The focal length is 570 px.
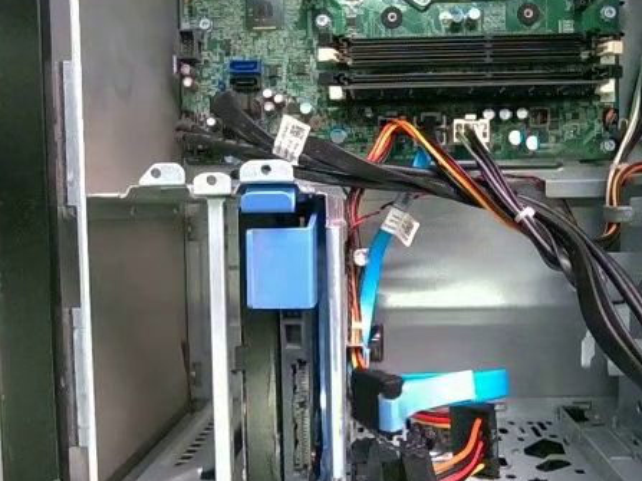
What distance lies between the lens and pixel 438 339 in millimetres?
337

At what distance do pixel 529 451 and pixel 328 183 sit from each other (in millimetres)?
171

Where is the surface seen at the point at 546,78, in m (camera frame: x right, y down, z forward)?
(0.122, -0.088, 0.299)

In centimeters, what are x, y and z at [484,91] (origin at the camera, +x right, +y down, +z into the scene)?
(8.5, -7.8, 29.0)

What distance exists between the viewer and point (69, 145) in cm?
17.9

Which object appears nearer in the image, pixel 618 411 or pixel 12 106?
pixel 12 106

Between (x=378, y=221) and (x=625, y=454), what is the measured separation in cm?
17.2

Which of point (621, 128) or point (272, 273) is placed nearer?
point (272, 273)

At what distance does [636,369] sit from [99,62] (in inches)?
9.59

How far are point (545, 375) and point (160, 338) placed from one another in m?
0.221

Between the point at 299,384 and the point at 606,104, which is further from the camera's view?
the point at 606,104

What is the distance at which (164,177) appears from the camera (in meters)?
0.187

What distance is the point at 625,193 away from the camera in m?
0.287

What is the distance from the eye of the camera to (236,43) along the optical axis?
32.3 centimetres

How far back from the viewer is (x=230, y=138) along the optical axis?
275 millimetres

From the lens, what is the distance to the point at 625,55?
12.10 inches

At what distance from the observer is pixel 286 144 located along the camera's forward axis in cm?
25.5

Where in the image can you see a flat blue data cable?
(450, 389)
